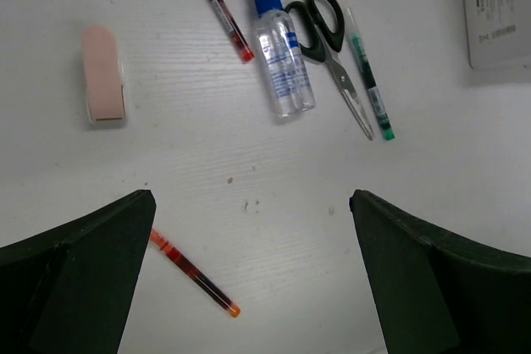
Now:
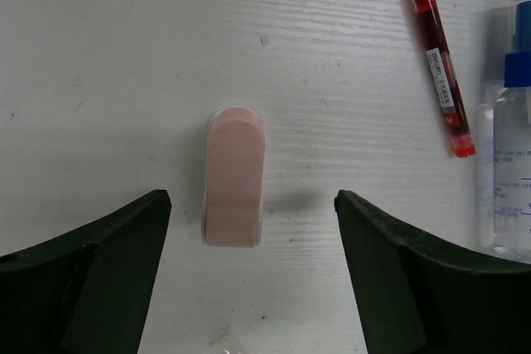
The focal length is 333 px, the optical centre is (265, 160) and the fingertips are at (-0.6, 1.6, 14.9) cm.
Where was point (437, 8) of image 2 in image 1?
out of view
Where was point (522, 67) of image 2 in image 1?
[263, 1]
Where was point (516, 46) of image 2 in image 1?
out of view
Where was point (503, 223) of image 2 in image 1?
[287, 100]
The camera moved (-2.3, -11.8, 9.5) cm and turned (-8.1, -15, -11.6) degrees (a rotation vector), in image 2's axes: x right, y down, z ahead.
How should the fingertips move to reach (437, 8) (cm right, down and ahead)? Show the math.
Match in image 1: out of view, so can't triangulate
Depth ≈ 15.3 cm
Right of the camera ≈ 8.0 cm
Down from the camera ≈ -7.1 cm
From the fingertips = (right, down, depth) − fingertips = (8.0, -7.1, 15.3) − (-0.6, 1.6, 14.9) = (8.6, -8.7, 0.4) cm
Would closing now pinch that exact spot? no
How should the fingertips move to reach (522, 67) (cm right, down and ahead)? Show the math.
Match in image 1: (263, 1)
Lens distortion: small
Without the rotation = (263, 1) rotated by (8.1, 15, 11.6) degrees = (398, -58)
Shift in y = -58 − 67 = -125 px
Pixels from centre = -58 − 160 = -218 px
Depth = (focal length × move down − pixels from centre × move ahead) ÷ shift = (333 × (-11.8) − (-218) × 9.5) ÷ (-125) = (-3929.4 − (-2071)) ÷ (-125) = -1858.4 ÷ (-125) = 14.9 cm
Right of the camera ≈ 11.7 cm
Down from the camera ≈ -4.2 cm
From the fingertips = (right, down, depth) − fingertips = (11.7, -4.2, 14.9) − (-0.6, 1.6, 14.9) = (12.3, -5.8, 0.0) cm
Would closing now pinch that exact spot? no
